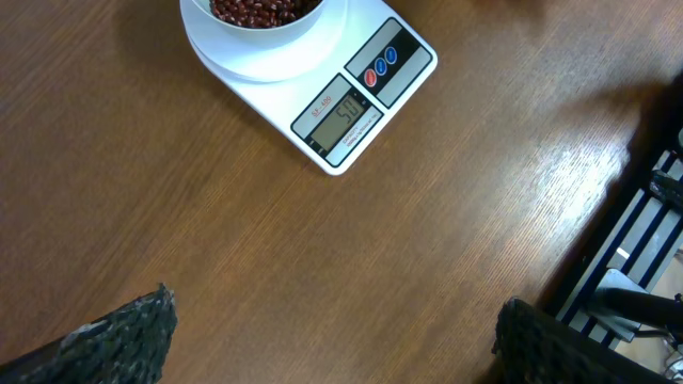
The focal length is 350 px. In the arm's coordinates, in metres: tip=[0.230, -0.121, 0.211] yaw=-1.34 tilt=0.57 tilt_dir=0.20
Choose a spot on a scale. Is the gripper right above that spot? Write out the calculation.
Scale: at (328, 84)
Going straight down, the gripper lands at: (334, 257)
Gap right in the picture ≈ -0.008 m
Gap up in the picture ≈ 0.153 m
Picture right, in the arm's axes = (cos(yaw), sin(yaw)) = (cos(-1.34), sin(-1.34)) = (0.229, -0.973)
Picture up, in the arm's axes = (-sin(yaw), cos(yaw)) = (0.973, 0.229)
Move = gap right × picture right + gap up × picture up = -0.008 × (0.229, -0.973) + 0.153 × (0.973, 0.229) = (0.147, 0.043) m
Goal = tip + move = (0.230, -0.121) + (0.147, 0.043) = (0.377, -0.078) m
Distance to move = √(0.147² + 0.043²) = 0.153 m
Lined up (within 0.02 m)? 0.153 ≥ 0.02, so no
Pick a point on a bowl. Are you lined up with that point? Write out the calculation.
Bowl: at (275, 36)
Going straight down, the gripper lands at: (334, 257)
Gap right in the picture ≈ -0.048 m
Gap up in the picture ≈ 0.172 m
Picture right, in the arm's axes = (cos(yaw), sin(yaw)) = (cos(-1.34), sin(-1.34)) = (0.229, -0.973)
Picture up, in the arm's axes = (-sin(yaw), cos(yaw)) = (0.973, 0.229)
Move = gap right × picture right + gap up × picture up = -0.048 × (0.229, -0.973) + 0.172 × (0.973, 0.229) = (0.156, 0.086) m
Goal = tip + move = (0.230, -0.121) + (0.156, 0.086) = (0.386, -0.035) m
Distance to move = √(0.156² + 0.086²) = 0.178 m
Lined up (within 0.02 m)? 0.178 ≥ 0.02, so no
